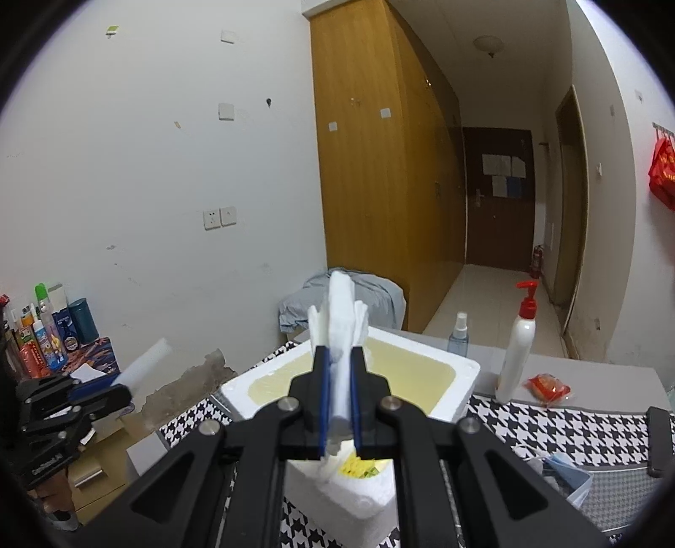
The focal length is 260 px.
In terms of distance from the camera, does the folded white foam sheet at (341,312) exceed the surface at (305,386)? yes
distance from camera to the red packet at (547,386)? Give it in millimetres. 305 mm
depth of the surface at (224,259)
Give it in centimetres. 112.7 cm
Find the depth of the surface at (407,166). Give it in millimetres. 1260 mm
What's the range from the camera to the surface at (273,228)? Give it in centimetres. 134.4 cm
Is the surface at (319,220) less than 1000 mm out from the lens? no
